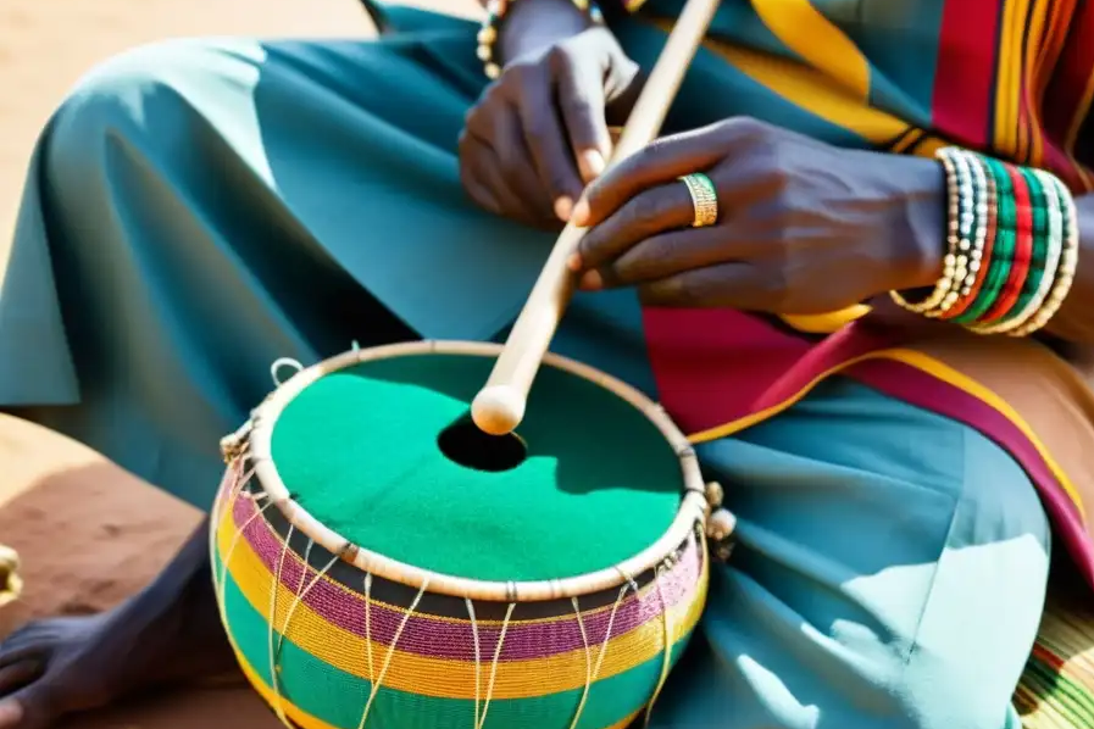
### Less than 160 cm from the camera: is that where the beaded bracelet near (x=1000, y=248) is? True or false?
True.

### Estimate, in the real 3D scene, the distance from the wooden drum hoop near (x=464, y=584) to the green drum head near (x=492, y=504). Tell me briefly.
roughly 4.7 cm

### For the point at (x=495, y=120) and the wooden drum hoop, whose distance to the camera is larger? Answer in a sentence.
That would be the point at (x=495, y=120).

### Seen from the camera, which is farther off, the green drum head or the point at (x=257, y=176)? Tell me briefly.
Probably the point at (x=257, y=176).

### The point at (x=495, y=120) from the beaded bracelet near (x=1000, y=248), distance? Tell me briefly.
Somewhere around 25.5 cm.

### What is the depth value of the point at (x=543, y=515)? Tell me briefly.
Maybe 81.1 cm.

